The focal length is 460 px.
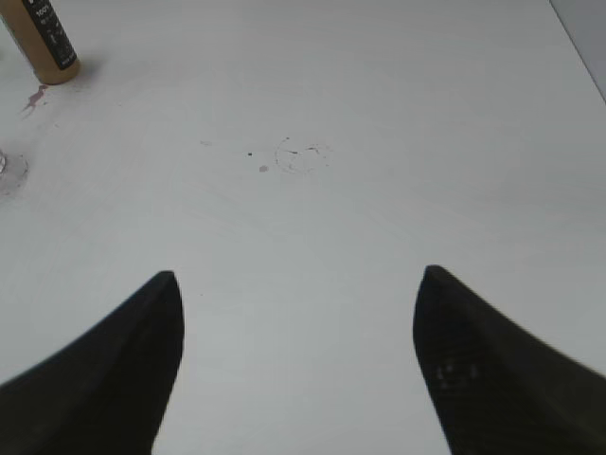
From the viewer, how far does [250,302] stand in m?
0.364

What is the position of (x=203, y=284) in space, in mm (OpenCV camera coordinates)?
(-82, 60, 375)

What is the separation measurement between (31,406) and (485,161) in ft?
1.400

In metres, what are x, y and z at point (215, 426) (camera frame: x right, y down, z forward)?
(-0.060, 0.144, 0.314)

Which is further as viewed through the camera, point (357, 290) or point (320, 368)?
point (357, 290)

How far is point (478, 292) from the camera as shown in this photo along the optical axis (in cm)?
35.9

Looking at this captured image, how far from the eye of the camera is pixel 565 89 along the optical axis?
1.578 feet

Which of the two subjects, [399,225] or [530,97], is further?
[530,97]

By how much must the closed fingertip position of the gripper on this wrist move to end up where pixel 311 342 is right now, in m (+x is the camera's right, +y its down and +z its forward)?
(0.006, 0.072, 0.222)

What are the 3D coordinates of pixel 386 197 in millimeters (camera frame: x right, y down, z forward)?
(73, -11, 415)

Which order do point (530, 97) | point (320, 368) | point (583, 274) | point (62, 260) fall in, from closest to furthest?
1. point (320, 368)
2. point (583, 274)
3. point (62, 260)
4. point (530, 97)

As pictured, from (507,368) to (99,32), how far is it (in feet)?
2.073

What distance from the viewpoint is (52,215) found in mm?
422

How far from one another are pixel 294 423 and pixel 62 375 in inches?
10.52

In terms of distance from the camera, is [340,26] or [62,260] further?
[340,26]

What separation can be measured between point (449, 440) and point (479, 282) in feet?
0.920

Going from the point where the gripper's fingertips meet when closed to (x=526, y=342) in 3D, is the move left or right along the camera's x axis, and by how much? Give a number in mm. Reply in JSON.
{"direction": "right", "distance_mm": 41}

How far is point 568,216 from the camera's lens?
394 millimetres

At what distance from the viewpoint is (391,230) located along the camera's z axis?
0.395 metres

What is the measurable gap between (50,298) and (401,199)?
0.303 metres

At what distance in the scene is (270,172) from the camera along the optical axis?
1.440 ft

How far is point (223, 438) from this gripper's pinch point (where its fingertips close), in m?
0.232

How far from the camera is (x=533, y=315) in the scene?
346 millimetres

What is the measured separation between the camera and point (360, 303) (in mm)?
358

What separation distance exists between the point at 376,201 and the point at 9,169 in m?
0.356

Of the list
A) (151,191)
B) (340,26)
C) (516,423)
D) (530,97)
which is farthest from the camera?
(340,26)

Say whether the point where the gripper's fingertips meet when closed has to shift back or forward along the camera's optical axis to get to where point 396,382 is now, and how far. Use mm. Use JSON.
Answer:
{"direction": "forward", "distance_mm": 203}
